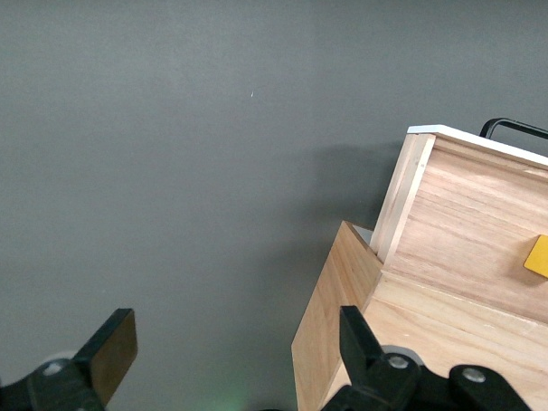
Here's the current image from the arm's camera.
Q: Left or right: where is the handle at pixel (490,125) relative to the jaws?
A: Right.
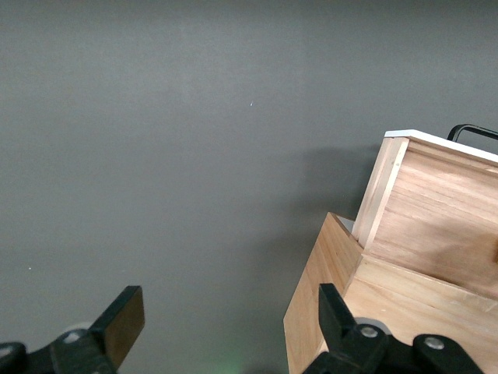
Q: Left or right: where is the handle at pixel (479,130) relative to the jaws?
A: Right.
